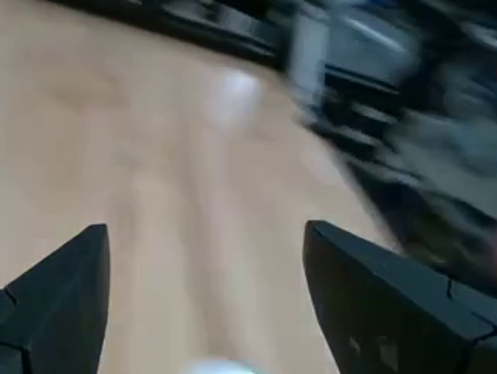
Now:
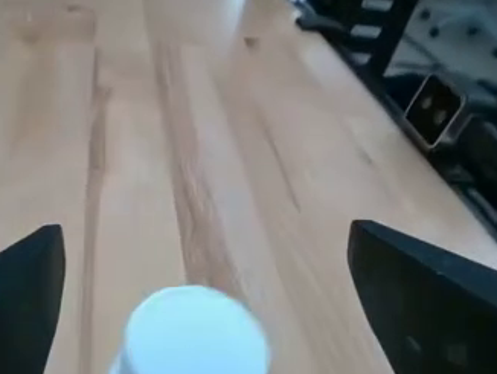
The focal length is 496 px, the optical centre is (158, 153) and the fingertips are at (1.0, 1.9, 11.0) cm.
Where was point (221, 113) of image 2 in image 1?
[232, 198]
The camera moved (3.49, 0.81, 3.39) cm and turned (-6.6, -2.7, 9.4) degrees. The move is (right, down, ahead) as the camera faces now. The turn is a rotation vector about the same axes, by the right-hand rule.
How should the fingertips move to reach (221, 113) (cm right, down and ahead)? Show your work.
Same point in image 1: (232, 198)
Lens distortion: small
Without the rotation = (232, 198) rotated by (6.6, 2.7, -9.4) degrees = (258, 126)
Shift in x = 258 - 221 = 37 px
Pixels from centre = 258 - 158 = 100 px
Depth = (focal length · move right - pixels from centre · move ahead) / shift = (496 · 3.49 - 100 · 3.39) / 37 = (1731.04 - 339) / 37 = 1392.04 / 37 = 37.6 cm
Right of the camera = (x - centre x) · depth / focal length = (221 - 158) · 37.6 / 496 = 4.8 cm
Down from the camera = (y - centre y) · depth / focal length = (113 - 153) · 37.6 / 496 = -3.0 cm
Offset = (right, down, depth) - fingertips = (4.8, -3.0, 37.6) - (1.0, 1.9, 11.0) = (3.8, -4.9, 26.6) cm
Between the fingers? no
